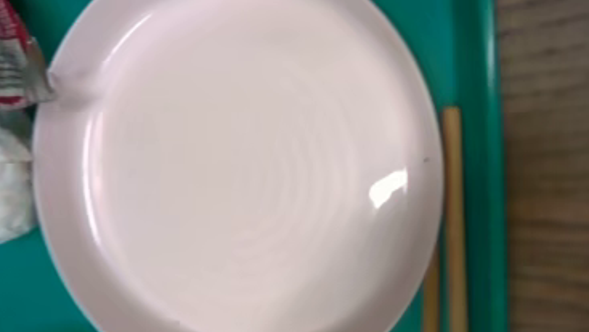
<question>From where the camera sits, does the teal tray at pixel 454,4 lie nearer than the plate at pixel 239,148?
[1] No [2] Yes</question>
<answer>2</answer>
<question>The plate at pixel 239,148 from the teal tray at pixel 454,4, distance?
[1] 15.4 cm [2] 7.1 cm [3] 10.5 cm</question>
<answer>3</answer>
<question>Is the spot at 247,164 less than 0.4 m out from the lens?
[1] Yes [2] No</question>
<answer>1</answer>
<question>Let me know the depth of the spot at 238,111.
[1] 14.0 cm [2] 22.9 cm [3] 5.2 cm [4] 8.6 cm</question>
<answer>2</answer>
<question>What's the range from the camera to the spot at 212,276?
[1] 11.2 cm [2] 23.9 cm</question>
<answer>2</answer>
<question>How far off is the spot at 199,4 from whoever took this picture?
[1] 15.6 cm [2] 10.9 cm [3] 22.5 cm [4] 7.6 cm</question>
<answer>3</answer>
